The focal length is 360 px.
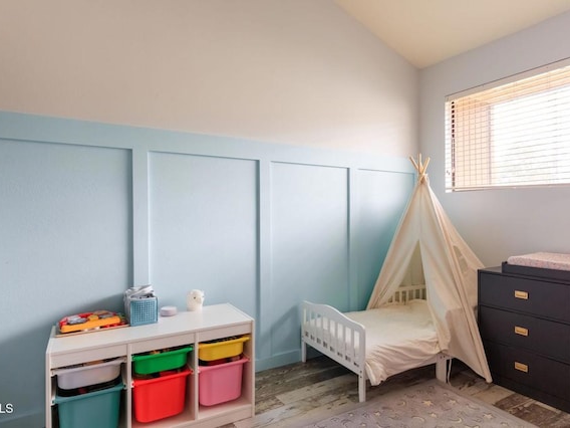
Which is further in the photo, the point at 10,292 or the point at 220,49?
the point at 220,49

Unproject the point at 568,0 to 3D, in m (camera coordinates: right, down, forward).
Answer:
(1.97, -1.48, 2.47)

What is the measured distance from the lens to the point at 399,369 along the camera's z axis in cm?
240

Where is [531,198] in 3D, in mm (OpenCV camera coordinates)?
(1930, -122, 2784)

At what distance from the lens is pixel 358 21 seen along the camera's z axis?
3.22 m

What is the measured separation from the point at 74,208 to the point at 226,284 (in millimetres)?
1105

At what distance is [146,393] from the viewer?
1982mm

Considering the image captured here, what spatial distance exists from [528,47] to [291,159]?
6.70 ft

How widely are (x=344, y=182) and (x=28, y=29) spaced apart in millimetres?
2396

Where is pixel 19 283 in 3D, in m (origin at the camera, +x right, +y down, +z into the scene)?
(-1.49, 0.39, 2.05)

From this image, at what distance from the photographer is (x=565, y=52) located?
2571 mm

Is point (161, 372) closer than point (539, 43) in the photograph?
Yes

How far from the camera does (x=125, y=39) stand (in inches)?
90.0

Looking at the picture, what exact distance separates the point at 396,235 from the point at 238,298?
1.46 m

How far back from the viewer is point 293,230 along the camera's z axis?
9.62ft

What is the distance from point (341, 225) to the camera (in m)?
3.18

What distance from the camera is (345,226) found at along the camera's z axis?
10.5 ft

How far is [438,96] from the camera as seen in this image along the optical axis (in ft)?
11.4

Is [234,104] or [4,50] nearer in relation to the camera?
[4,50]

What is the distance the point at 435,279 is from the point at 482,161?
1.23m

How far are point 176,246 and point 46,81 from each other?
1.22 meters
